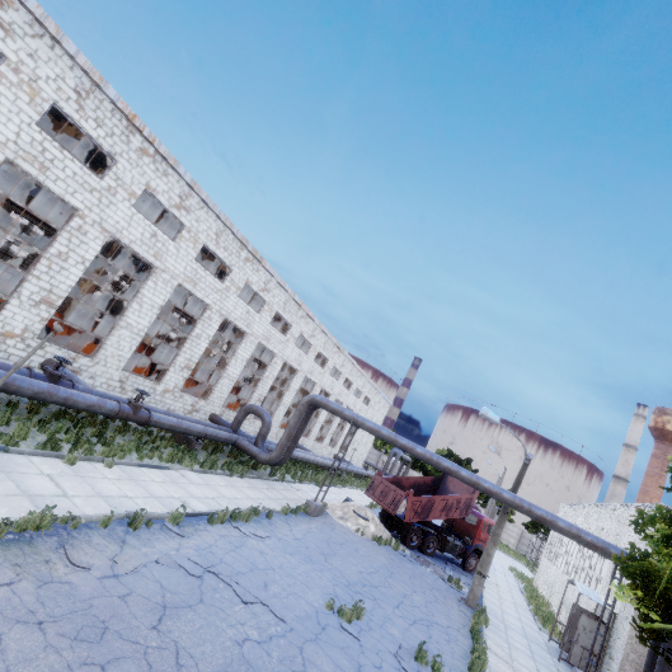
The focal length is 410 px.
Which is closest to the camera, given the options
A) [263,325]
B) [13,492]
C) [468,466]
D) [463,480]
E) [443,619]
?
[13,492]

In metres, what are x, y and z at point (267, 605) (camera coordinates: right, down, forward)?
(-1.62, 6.25, 9.94)

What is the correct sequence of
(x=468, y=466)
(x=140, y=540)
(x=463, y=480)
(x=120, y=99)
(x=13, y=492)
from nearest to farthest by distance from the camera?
(x=13, y=492) < (x=140, y=540) < (x=120, y=99) < (x=463, y=480) < (x=468, y=466)

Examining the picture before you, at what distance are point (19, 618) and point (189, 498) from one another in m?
8.12

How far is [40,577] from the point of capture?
6.92m

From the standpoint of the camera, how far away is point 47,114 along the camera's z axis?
2093 centimetres

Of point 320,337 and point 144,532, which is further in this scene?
point 320,337

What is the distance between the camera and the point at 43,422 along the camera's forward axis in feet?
43.1

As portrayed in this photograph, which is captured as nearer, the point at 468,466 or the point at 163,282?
the point at 163,282

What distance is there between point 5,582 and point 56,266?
1278 cm

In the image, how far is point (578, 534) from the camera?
16957 millimetres

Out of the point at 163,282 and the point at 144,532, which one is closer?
the point at 144,532

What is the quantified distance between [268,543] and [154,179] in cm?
1552

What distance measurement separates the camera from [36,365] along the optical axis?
16534mm

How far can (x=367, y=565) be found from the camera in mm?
17485

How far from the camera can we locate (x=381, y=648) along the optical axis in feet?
36.3

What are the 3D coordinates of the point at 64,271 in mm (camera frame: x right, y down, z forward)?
(-10889, -2639, 16009)

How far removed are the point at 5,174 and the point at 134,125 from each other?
19.3 metres

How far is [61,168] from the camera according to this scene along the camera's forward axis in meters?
14.5

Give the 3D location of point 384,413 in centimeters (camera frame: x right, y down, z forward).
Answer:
(741, 1178, 6417)

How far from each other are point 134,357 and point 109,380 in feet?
15.4

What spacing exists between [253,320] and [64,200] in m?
14.0

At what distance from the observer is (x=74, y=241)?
52.1 feet
